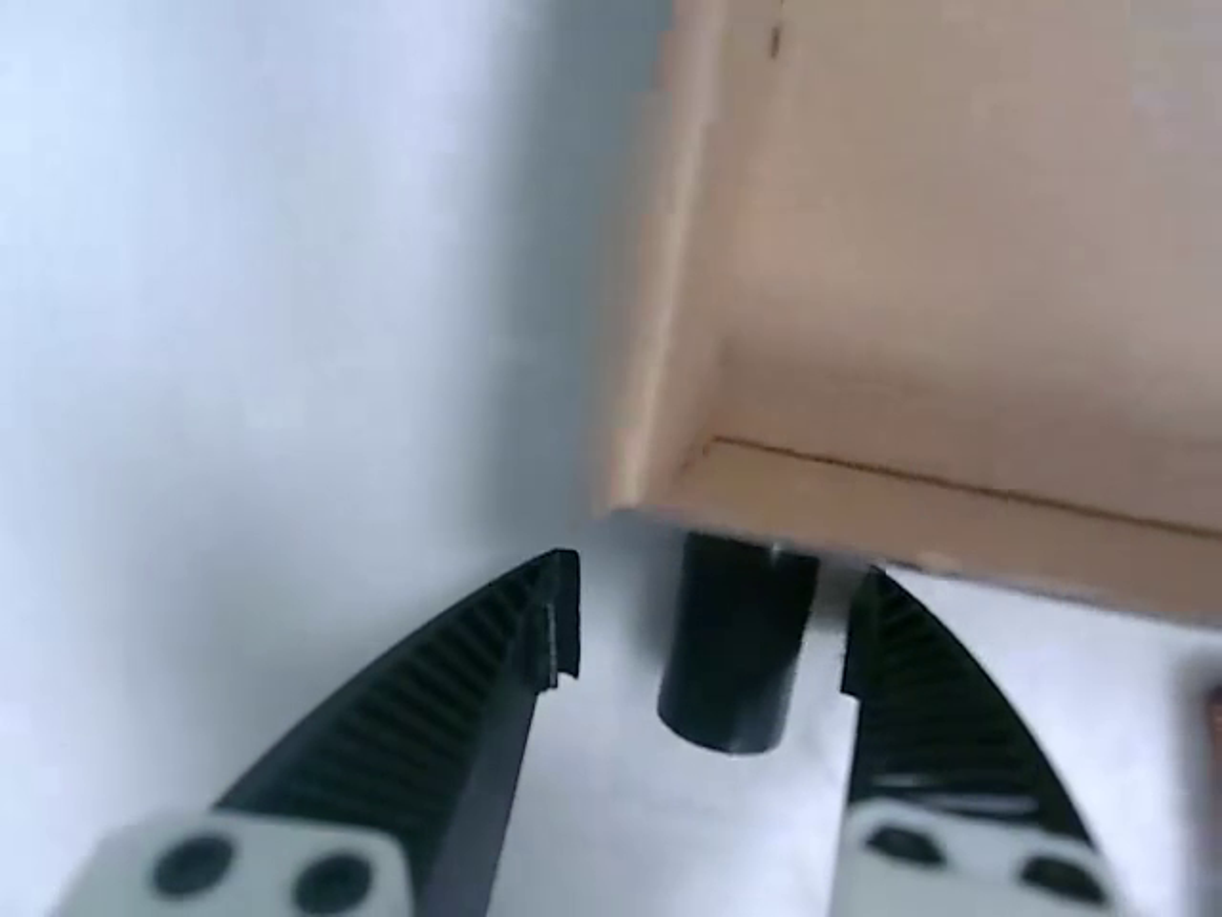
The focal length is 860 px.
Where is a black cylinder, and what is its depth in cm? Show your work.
Position in the image: (736, 652)
Edge pixels: (674, 634), (797, 661)
Apparent size = sqrt((797 - 674)^2 + (661 - 634)^2) = 126 px
Actual size ≈ 1.6 cm
Depth = focal length * actual size / apparent size = 860 * 1.6 / 126 = 10.9 cm
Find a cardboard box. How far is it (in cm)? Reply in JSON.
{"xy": [934, 249], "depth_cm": 11.3}
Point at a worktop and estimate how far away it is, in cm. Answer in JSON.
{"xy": [251, 289], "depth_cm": 13.4}
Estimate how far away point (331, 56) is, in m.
0.124
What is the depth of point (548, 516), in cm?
13.1
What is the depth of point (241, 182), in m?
0.131
